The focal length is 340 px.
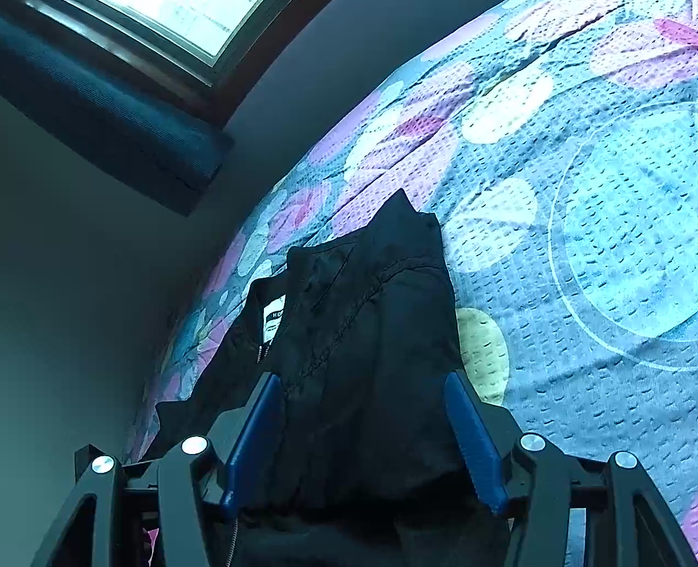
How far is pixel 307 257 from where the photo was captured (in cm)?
36.9

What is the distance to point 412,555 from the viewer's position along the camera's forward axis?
0.10 m

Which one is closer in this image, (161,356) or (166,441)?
(166,441)

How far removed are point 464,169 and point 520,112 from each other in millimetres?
69

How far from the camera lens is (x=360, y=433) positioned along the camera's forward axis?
0.488ft

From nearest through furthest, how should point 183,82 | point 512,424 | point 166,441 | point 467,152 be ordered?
1. point 512,424
2. point 467,152
3. point 166,441
4. point 183,82

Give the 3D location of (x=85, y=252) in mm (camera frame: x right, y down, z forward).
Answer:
(-1152, -145, 1137)

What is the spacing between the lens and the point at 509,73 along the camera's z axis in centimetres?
24.9

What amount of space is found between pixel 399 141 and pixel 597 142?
0.23m

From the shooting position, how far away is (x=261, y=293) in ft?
1.45

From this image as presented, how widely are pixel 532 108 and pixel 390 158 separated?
0.17 metres

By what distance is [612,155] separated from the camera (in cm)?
14.2

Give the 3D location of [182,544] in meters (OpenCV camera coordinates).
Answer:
(-0.031, 0.047, 0.042)

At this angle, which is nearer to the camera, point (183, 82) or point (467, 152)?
point (467, 152)

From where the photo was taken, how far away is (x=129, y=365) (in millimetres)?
1096

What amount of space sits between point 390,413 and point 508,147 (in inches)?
7.97

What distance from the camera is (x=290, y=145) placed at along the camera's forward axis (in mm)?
802
